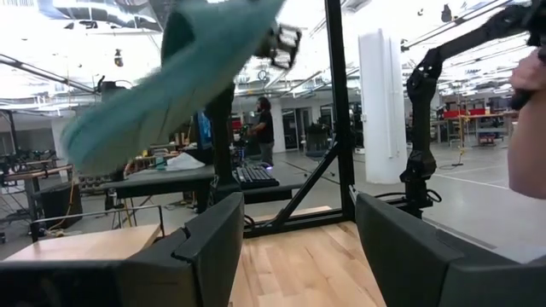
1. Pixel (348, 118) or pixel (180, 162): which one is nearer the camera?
pixel (348, 118)
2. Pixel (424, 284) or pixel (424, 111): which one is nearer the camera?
pixel (424, 284)
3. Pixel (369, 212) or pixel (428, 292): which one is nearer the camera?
pixel (428, 292)
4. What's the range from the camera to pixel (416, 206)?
~0.794 metres
